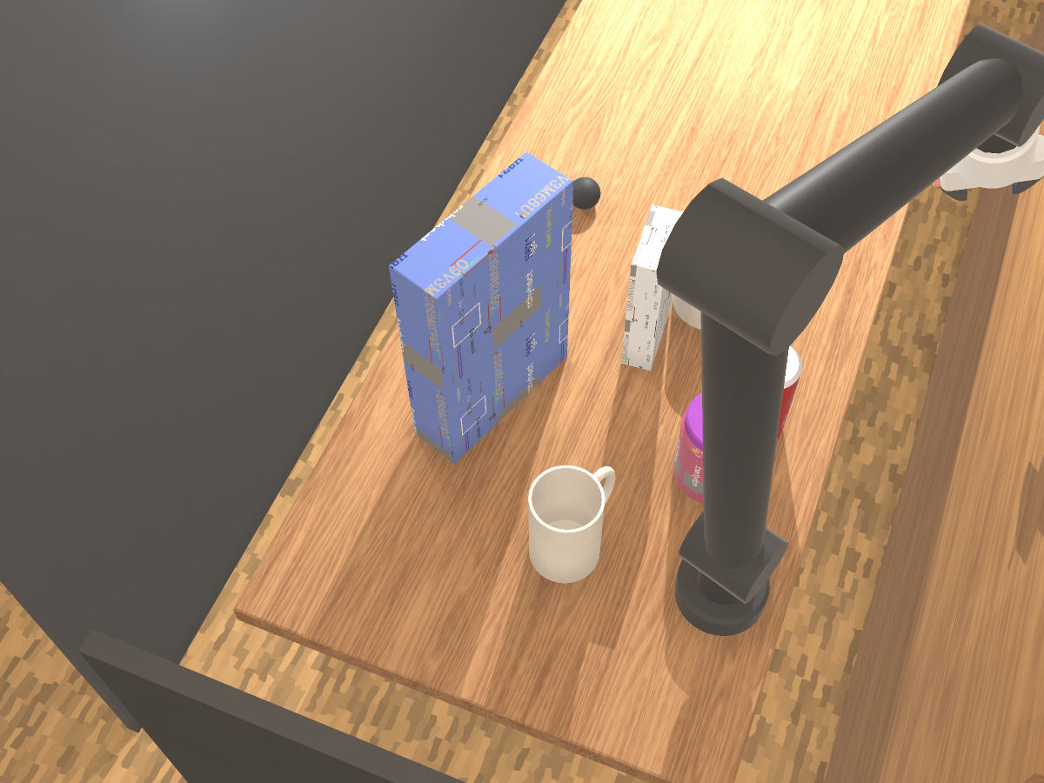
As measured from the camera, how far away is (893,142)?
2.517 feet

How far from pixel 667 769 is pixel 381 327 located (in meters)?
1.376

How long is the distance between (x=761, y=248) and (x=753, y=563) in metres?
0.524

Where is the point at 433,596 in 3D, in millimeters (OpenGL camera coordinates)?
(-89, -206, -1221)

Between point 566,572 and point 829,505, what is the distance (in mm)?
1045

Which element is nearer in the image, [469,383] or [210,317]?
[469,383]

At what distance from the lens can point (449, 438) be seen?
126.5 cm

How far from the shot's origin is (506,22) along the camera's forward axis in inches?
99.18

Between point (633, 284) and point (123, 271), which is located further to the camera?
point (123, 271)

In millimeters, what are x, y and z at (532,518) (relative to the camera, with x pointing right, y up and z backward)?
(10, -121, -1156)

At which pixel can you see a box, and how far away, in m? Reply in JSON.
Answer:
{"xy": [647, 293], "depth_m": 1.260}

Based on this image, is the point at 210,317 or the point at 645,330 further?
the point at 210,317

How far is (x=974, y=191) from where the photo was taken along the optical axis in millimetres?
2531

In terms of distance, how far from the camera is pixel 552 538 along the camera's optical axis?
1.151m

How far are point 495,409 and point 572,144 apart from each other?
438 mm

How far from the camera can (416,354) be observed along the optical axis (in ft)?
3.868

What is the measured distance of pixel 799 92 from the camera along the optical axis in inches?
63.75

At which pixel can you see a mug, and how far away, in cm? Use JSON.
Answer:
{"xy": [567, 510], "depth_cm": 124.5}

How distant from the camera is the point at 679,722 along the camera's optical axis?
1147mm
